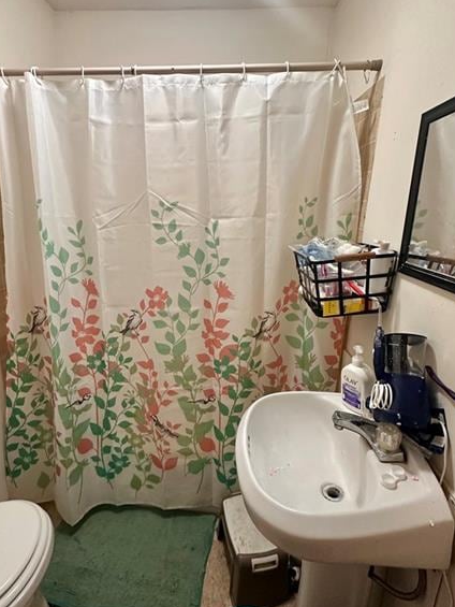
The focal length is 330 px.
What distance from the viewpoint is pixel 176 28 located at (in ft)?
4.87

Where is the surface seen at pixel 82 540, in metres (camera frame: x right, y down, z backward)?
(-0.61, 0.97, -1.39)

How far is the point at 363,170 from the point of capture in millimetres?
1202

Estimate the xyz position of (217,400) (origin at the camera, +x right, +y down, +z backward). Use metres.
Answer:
(-0.05, 0.39, -1.38)

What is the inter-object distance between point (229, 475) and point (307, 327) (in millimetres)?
731

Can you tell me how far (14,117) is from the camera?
1.13 m

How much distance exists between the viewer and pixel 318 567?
95 cm

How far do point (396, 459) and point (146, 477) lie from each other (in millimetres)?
1085

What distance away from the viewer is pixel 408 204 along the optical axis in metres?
0.89

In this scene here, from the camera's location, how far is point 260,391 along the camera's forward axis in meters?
1.39

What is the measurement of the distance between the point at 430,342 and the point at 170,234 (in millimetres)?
877

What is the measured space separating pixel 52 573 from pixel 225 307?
47.0 inches

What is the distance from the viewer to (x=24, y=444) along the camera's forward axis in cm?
140

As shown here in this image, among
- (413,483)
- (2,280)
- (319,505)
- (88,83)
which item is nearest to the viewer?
(413,483)

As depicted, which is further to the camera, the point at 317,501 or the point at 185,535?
the point at 185,535

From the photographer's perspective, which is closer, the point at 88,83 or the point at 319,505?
the point at 319,505

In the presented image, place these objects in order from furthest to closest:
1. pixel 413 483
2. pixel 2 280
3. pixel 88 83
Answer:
pixel 2 280 > pixel 88 83 > pixel 413 483

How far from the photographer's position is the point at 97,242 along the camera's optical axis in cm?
123

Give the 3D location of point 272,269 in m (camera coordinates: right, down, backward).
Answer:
(0.16, -0.13, -1.25)

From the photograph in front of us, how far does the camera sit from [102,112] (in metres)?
1.13

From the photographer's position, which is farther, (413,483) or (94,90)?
(94,90)

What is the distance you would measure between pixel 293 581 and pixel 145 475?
68 centimetres

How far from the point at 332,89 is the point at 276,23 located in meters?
0.70
